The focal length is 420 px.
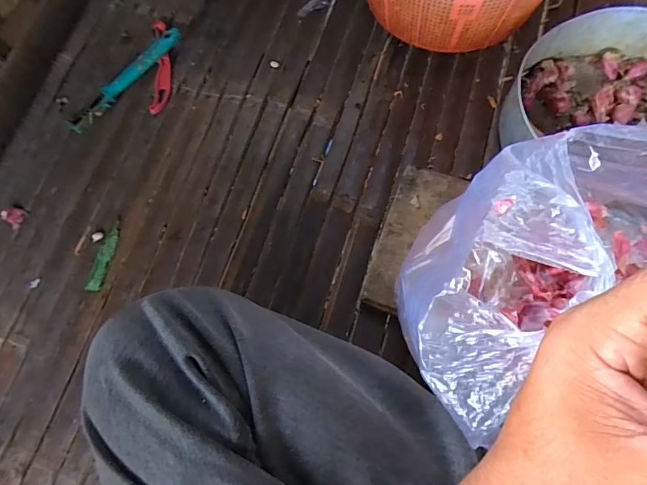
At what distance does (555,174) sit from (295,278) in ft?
0.873

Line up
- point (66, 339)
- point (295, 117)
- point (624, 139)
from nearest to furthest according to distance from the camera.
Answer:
point (624, 139) → point (66, 339) → point (295, 117)

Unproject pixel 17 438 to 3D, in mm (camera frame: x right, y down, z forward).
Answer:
(-293, 188, 404)

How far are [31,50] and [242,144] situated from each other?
27.9 centimetres

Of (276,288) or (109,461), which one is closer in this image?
(109,461)

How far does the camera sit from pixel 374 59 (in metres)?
0.507

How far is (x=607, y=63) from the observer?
0.459 meters

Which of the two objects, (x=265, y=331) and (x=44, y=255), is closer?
(x=265, y=331)

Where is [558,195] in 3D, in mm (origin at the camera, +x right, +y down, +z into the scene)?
(121, -24, 217)

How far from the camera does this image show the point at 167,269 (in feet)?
1.467

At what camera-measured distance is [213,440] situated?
0.233 m

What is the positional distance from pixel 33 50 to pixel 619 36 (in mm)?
660

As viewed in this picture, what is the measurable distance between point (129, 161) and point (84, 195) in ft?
0.206

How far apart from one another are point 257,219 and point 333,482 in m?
0.278

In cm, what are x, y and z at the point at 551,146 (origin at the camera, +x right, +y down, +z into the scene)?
(13.0, -5.5, 24.1)

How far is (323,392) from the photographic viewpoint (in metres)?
0.258

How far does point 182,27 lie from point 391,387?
494mm

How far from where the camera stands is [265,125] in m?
0.489

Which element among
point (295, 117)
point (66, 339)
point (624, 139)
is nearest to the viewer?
point (624, 139)

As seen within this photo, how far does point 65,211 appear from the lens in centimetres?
46.9

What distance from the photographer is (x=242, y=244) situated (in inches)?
17.60

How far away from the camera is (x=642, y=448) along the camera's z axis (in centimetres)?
11.0
